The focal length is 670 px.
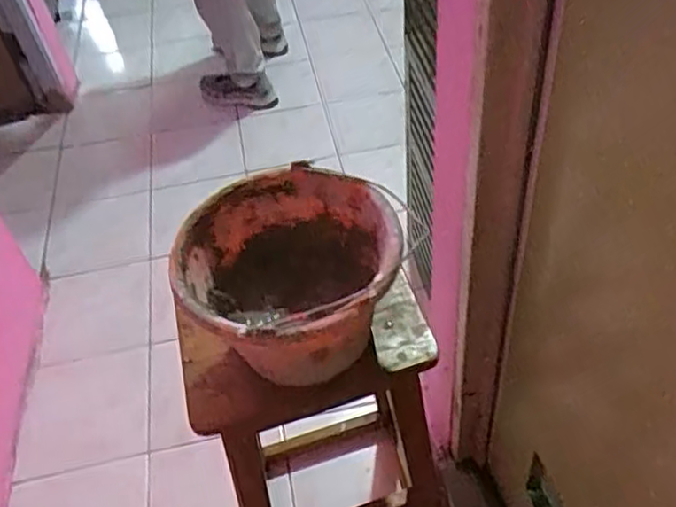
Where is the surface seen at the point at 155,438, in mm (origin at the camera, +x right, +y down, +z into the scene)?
(-417, 424, 1559)

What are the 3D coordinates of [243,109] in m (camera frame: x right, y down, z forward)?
(-0.323, -0.493, 2.306)

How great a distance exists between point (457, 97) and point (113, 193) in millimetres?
1557

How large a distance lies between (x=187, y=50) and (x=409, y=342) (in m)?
2.00

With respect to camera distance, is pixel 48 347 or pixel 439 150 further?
pixel 48 347

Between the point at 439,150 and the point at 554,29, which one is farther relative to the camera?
the point at 439,150

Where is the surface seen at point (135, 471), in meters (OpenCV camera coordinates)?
(-0.454, 0.492, 1.535)

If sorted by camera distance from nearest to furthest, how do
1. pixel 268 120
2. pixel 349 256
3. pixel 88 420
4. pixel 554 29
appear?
pixel 554 29 < pixel 349 256 < pixel 88 420 < pixel 268 120

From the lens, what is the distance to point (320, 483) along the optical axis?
4.695ft

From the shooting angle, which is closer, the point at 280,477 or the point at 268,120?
the point at 280,477

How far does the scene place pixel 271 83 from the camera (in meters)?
2.27

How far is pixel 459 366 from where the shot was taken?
1.18 meters

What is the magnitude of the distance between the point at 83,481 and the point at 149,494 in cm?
14.3

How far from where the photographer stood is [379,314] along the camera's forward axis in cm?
81.0

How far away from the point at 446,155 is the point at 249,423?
1.466 feet

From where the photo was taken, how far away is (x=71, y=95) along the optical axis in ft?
8.12

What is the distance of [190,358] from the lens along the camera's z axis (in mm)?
799

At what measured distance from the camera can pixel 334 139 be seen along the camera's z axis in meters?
2.36

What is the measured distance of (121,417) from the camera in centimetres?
159.8

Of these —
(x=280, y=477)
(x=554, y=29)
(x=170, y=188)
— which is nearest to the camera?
(x=554, y=29)

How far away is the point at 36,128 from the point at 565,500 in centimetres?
210.2

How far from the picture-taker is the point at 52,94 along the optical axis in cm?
249.5

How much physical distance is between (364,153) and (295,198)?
4.548ft
